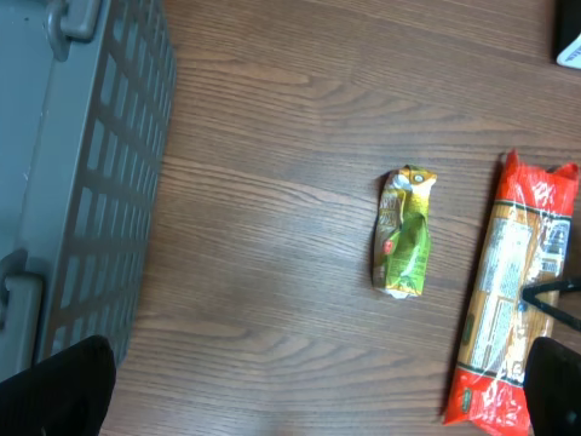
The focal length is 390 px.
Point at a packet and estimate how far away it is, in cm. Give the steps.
Position in the image: (402, 237)
Edge pixels: (397, 298), (409, 167)
Size in pixels = sqrt((409 - 397)^2 + (298 - 167)^2) = 132 px
Real size ≈ 13.5 cm
Depth = focal length * real size / size in pixels = 390 * 13.5 / 132 = 39.9 cm
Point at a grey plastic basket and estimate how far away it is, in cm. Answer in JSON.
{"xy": [47, 125], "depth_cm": 17.7}
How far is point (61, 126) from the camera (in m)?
0.178
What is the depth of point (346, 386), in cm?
42.0
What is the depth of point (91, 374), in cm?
8.8
